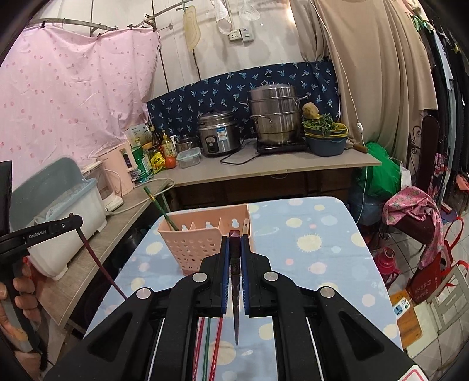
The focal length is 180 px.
[request] How much is the width of the rice cooker in inches? Just the number.
[reply] 9
[request] As seen in the photo, which lies farther from the camera: the rice cooker or the pink perforated utensil holder?
[reply] rice cooker
